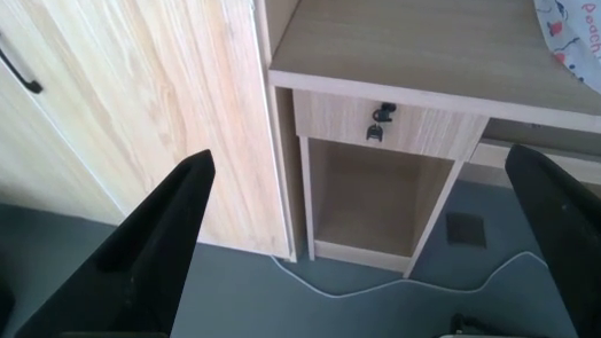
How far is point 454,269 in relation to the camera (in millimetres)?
1071

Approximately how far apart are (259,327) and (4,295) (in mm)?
696

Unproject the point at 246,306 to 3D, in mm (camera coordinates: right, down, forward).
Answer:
(-149, 381, 1038)

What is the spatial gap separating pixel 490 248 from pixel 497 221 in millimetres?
102

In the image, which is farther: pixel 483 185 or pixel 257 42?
pixel 483 185

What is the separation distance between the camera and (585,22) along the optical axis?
1.581 ft

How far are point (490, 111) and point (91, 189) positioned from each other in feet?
2.955

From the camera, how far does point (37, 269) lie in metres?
1.132

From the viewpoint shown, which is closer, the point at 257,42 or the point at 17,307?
the point at 257,42

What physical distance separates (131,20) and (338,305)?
836mm

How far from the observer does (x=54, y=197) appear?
1037 mm

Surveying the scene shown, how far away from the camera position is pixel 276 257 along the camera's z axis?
1118 millimetres

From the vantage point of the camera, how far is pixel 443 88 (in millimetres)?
512

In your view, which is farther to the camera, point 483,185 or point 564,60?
point 483,185

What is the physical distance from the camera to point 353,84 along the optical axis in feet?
1.730

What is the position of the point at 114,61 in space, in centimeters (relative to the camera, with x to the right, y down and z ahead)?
(-28.5, -16.5, 59.7)

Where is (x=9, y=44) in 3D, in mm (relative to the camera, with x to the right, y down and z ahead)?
(-456, -196, 621)

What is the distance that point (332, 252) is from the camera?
1049 mm

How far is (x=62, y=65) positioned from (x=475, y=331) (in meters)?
1.092

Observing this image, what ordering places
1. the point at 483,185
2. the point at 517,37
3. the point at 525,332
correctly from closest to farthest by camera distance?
the point at 517,37 < the point at 525,332 < the point at 483,185

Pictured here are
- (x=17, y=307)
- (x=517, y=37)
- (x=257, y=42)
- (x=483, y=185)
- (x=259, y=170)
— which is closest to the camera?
(x=257, y=42)

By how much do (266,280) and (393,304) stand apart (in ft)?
1.196

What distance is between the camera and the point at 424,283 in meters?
1.052
